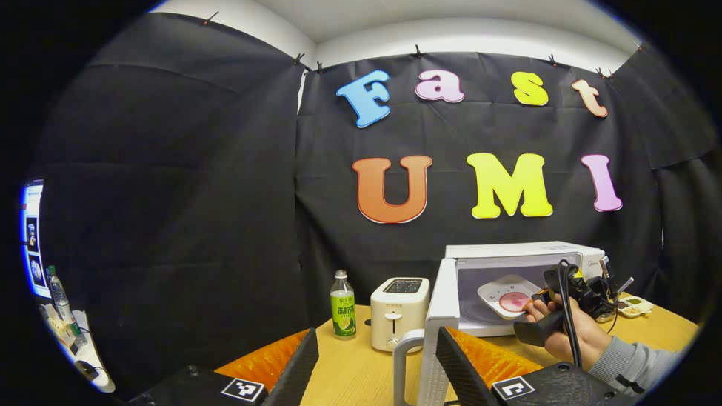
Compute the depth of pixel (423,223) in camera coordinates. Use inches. 33.8 in
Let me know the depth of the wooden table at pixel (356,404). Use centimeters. 24.6 cm
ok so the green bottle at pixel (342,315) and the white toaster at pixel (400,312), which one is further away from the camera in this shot the green bottle
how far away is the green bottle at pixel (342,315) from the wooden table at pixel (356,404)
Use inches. 10.3 in
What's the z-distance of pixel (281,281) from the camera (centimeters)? 84.4 cm
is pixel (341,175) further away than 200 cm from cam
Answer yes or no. no
